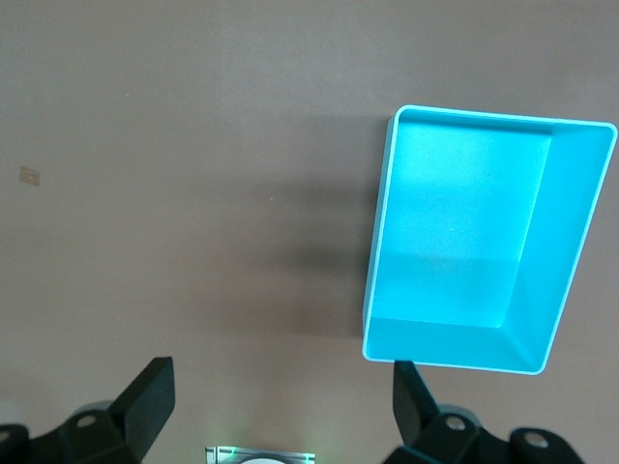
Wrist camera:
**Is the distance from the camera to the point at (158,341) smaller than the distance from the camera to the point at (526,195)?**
no

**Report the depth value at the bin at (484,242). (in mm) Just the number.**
543

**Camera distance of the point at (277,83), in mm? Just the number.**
492

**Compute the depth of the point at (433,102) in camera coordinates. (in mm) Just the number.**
493

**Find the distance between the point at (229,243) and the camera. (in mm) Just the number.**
555

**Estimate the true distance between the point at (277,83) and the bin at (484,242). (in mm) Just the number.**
367

